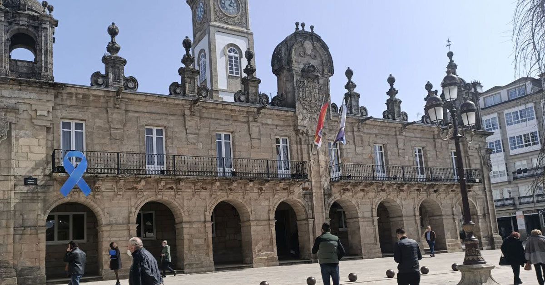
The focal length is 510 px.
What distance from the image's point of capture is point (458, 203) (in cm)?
2823

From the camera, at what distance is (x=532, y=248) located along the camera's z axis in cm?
1045

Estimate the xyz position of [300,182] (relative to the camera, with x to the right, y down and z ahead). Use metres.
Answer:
(1.27, 1.80, 22.77)

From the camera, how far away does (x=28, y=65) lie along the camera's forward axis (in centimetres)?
1805

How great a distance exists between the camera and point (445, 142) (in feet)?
95.4

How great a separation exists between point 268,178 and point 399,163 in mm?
8685

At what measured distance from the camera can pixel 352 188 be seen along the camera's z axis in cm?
2431

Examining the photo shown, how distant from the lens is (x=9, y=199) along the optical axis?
16594mm

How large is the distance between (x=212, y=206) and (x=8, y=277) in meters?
7.55

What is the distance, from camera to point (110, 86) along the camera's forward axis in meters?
19.4

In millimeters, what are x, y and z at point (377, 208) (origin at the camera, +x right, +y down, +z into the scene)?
(5406, 3389, 26188)

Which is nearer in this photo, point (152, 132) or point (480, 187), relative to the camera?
point (152, 132)

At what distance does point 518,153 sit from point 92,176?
3810 cm

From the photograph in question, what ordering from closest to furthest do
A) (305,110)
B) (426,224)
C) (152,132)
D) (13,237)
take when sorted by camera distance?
1. (13,237)
2. (152,132)
3. (305,110)
4. (426,224)

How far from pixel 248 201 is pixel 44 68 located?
9335 millimetres

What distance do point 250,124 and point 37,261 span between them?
10066 millimetres

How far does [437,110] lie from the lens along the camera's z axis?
12438 mm

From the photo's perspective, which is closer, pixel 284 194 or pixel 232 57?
pixel 284 194

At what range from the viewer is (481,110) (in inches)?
1858

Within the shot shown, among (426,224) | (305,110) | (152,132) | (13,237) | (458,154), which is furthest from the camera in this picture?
(426,224)

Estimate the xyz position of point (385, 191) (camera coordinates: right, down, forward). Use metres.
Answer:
(5.65, 2.47, 25.41)

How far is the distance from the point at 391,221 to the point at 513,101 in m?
23.9

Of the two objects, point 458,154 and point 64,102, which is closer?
point 458,154
